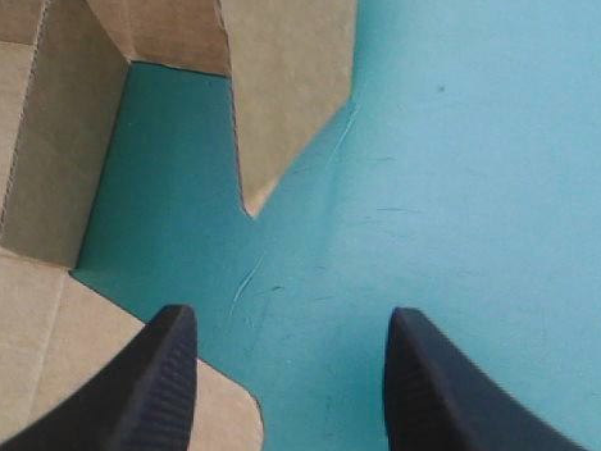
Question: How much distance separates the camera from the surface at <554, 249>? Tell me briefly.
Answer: From the viewpoint of this photo, the surface at <554, 249> is 10 in away.

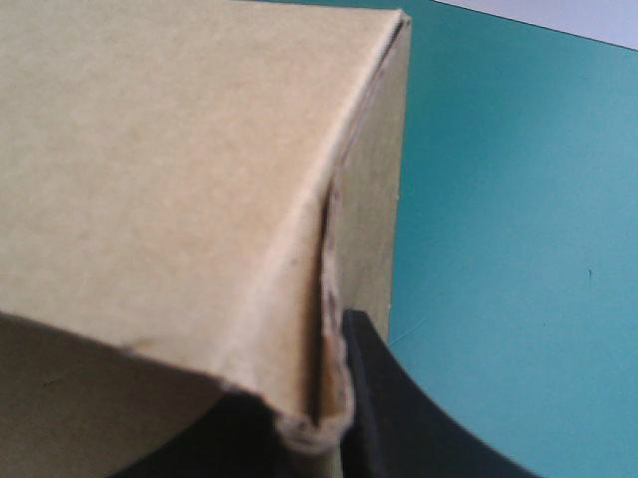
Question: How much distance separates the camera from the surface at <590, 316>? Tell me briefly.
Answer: From the viewpoint of this photo, the surface at <590, 316> is 10 in away.

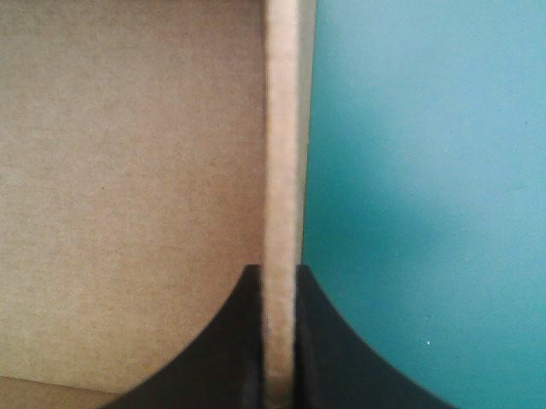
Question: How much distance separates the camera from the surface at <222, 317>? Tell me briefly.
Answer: From the viewpoint of this photo, the surface at <222, 317> is 3 in away.

